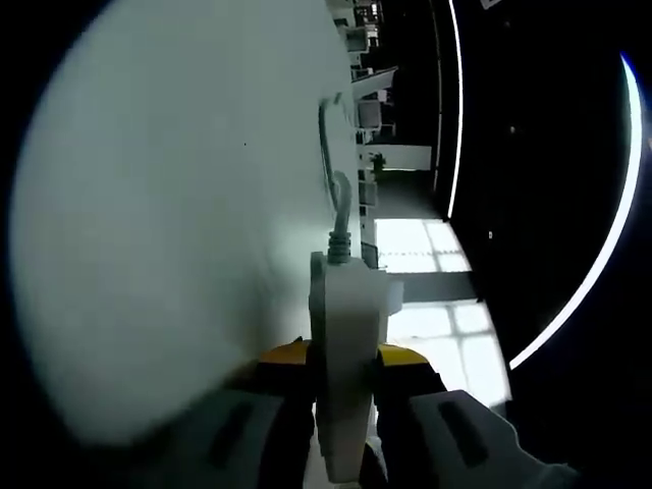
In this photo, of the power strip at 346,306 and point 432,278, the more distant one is point 432,278.
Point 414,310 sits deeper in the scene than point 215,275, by 9.1 feet.
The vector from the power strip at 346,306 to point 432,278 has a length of 11.4 feet.
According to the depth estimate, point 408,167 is 17.4 feet from the camera.
